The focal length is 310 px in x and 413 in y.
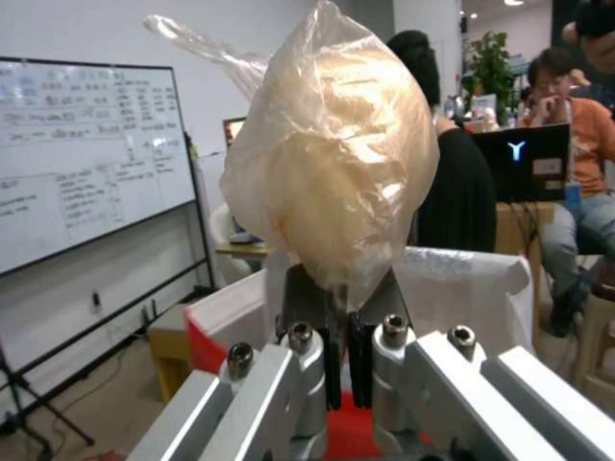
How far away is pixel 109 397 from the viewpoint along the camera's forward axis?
2.104m

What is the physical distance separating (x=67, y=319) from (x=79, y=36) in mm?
1514

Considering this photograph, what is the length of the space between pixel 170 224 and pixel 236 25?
185.7 centimetres

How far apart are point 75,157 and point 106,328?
1025mm

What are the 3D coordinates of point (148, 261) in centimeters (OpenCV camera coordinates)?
(-141.8, 17.1, 277.0)

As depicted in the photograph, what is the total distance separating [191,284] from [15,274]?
4.652 feet

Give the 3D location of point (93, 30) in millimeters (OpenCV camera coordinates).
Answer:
(-1566, -1130, 2251)

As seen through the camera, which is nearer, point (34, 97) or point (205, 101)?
point (34, 97)

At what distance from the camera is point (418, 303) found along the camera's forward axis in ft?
1.375

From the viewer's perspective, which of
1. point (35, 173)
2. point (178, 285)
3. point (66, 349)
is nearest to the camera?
point (35, 173)

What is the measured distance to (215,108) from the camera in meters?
3.264

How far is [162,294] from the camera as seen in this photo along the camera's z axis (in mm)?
2903

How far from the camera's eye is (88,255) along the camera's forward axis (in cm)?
232.8

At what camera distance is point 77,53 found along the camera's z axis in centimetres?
216.8

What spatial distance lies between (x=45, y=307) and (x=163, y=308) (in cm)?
92.1

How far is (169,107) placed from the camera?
2.705m

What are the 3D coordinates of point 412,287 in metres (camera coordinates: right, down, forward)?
(0.141, 0.053, 0.422)

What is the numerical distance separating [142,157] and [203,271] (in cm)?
113.7

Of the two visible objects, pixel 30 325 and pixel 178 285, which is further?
pixel 178 285

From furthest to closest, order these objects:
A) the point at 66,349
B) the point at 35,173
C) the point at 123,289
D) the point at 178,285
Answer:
1. the point at 178,285
2. the point at 123,289
3. the point at 66,349
4. the point at 35,173

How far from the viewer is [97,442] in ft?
5.843

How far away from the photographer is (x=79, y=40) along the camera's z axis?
2.173 meters

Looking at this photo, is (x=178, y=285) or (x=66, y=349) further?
(x=178, y=285)
